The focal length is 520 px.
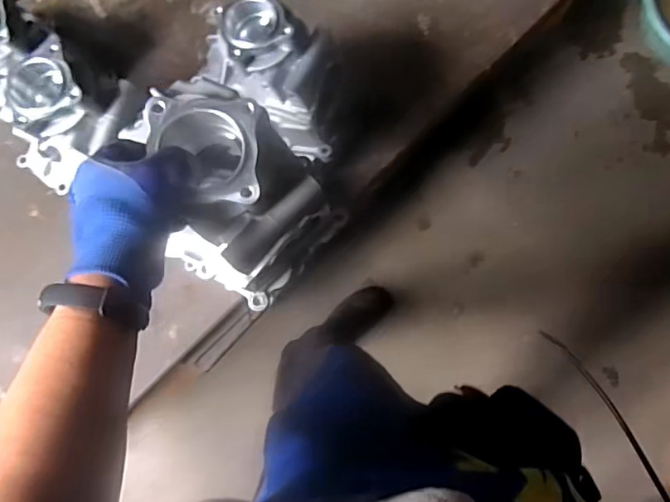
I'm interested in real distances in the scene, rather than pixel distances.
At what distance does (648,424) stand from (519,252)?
1.866 ft

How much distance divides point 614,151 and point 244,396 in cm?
120.4

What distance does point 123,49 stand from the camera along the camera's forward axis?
1.05 meters

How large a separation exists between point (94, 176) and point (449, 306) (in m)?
1.05

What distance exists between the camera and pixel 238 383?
4.452ft

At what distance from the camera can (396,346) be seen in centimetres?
131.3

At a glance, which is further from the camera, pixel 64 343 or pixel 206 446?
pixel 206 446

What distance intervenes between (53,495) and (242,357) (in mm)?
1034

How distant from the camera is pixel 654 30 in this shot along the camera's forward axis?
126.7 cm

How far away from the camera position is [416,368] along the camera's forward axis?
51.39 inches

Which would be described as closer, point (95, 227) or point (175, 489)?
point (95, 227)

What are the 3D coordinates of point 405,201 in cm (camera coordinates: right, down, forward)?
(18.7, -12.6, 133.2)

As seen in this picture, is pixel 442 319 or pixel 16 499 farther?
pixel 442 319

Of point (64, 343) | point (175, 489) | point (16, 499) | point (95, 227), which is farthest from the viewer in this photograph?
point (175, 489)

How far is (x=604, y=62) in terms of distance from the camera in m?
1.37

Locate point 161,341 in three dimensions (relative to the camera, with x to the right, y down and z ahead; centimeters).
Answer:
(-29.9, 16.1, 96.3)

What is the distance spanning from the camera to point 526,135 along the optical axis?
1364 mm

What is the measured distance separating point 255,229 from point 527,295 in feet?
3.43

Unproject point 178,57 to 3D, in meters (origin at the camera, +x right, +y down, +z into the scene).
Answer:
(-0.303, -0.384, 1.096)

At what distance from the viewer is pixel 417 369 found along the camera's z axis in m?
1.30

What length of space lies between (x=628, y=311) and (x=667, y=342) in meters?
0.13

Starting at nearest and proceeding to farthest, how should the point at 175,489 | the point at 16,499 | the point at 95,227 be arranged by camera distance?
the point at 16,499
the point at 95,227
the point at 175,489

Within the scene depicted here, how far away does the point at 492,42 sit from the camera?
101.0cm
